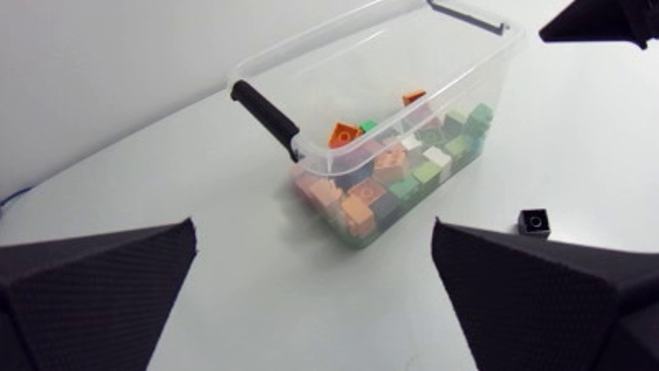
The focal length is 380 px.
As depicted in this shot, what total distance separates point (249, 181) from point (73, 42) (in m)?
0.378

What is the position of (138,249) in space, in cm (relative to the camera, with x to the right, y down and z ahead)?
(-4.4, 1.6, 7.9)

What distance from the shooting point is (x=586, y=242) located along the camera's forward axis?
1.169ft

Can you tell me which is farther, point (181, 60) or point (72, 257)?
point (181, 60)

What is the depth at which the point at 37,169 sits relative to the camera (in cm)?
57.1

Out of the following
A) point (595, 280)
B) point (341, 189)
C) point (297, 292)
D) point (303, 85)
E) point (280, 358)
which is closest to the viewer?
point (595, 280)

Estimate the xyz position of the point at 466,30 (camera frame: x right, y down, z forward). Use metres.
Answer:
(0.170, -0.184, 0.410)

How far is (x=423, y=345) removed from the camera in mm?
330

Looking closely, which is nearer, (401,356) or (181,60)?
(401,356)

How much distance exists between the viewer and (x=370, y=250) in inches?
16.08

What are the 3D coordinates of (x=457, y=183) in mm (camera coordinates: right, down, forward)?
(159, 0, 448)

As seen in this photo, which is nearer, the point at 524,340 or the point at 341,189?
the point at 524,340

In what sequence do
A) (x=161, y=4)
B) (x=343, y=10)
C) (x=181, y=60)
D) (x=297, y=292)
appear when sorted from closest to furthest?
(x=297, y=292) → (x=161, y=4) → (x=181, y=60) → (x=343, y=10)

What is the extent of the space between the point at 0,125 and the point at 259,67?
52.7 centimetres

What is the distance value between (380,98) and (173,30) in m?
0.369

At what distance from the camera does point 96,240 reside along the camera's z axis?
0.236 feet

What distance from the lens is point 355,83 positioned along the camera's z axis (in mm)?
463

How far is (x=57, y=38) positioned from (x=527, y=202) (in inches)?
28.58

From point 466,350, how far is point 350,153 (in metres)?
0.223

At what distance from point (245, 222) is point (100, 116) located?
375mm

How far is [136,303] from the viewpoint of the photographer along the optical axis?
78 millimetres

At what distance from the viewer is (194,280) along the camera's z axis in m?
0.412

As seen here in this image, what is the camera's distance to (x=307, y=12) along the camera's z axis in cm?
66.4
